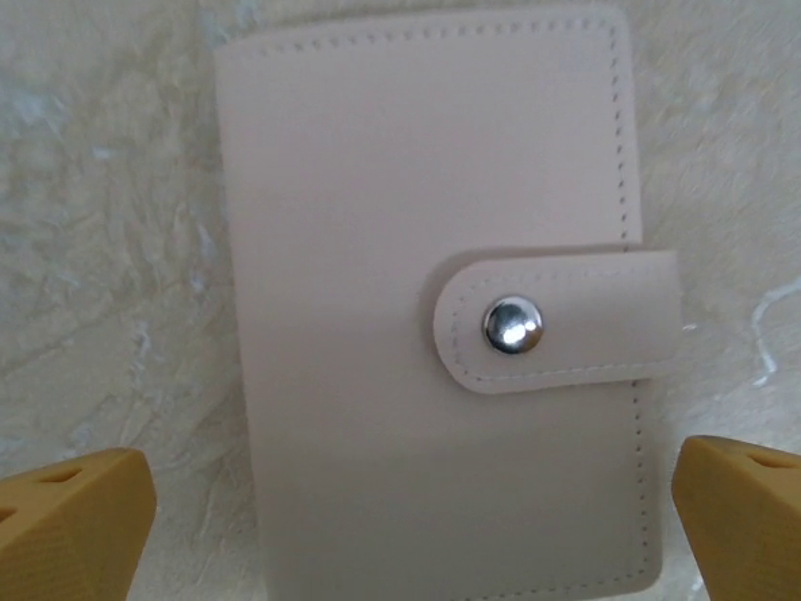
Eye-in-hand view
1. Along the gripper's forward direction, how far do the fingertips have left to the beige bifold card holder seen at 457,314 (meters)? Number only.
0.008
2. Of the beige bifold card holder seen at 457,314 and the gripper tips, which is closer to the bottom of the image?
the gripper tips
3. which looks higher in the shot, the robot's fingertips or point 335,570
the robot's fingertips
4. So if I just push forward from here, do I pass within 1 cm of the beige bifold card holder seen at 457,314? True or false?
false
